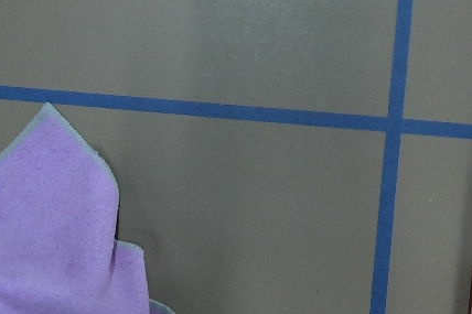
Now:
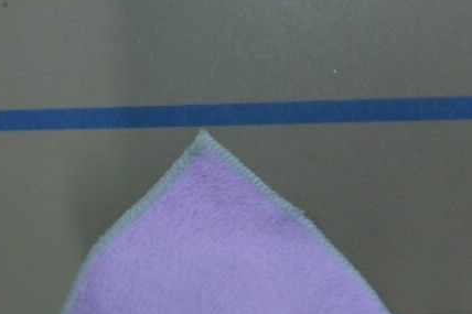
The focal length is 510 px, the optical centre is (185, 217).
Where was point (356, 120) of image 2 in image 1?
[90, 106]
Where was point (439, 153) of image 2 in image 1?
[136, 131]
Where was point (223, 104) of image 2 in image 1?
[12, 87]
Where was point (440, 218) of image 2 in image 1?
[131, 171]
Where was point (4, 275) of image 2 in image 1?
out of view
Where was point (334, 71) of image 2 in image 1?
[81, 75]
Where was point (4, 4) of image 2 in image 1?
out of view
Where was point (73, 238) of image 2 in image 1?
out of view
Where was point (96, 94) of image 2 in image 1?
out of view
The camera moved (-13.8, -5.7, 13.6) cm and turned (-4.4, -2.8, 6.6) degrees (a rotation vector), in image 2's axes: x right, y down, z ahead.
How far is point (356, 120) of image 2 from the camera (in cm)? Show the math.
Match in image 1: (90, 106)
Lens distortion: small
With the camera's turn undone = (90, 106) rotated by (4.4, 2.8, -6.6) degrees = (99, 76)
Parallax in x = 99 - 356 = -257 px
Pixels from centre = 99 - 185 = -86 px
Depth = (focal length * move right - pixels from centre * move ahead) / parallax = (510 * (-13.8) - (-86) * 13.6) / (-257) = (-7038 - (-1169.6)) / (-257) = -5868.4 / (-257) = 22.8 cm
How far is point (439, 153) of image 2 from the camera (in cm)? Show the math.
Match in image 1: (136, 131)
Lens distortion: small
With the camera's turn undone = (136, 131) rotated by (4.4, 2.8, -6.6) degrees = (149, 96)
Parallax in x = 149 - 439 = -290 px
Pixels from centre = 149 - 185 = -36 px
Depth = (focal length * move right - pixels from centre * move ahead) / parallax = (510 * (-13.8) - (-36) * 13.6) / (-290) = (-7038 - (-489.6)) / (-290) = -6548.4 / (-290) = 22.6 cm
